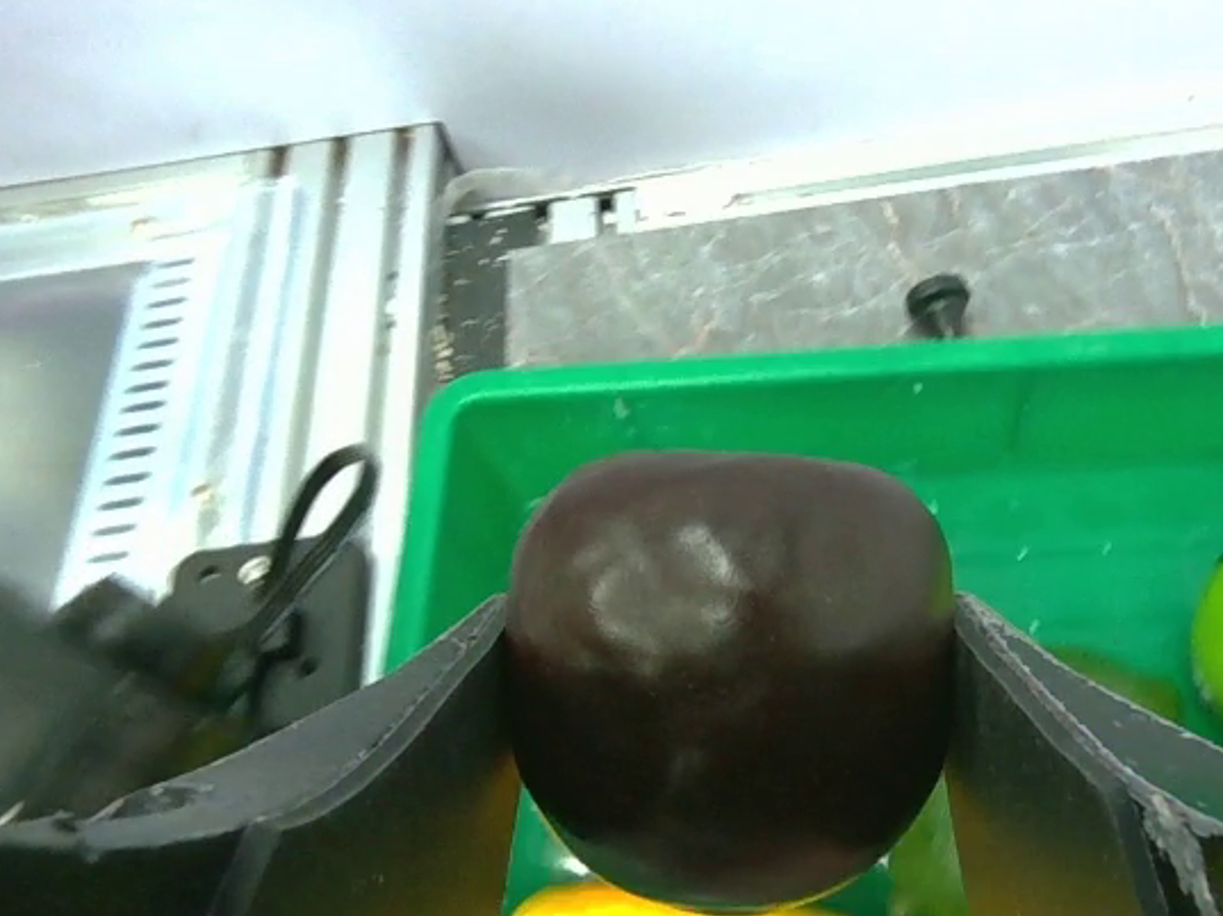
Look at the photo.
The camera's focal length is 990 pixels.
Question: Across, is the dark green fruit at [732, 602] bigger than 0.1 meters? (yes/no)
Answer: No

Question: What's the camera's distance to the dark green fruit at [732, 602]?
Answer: 0.111 meters

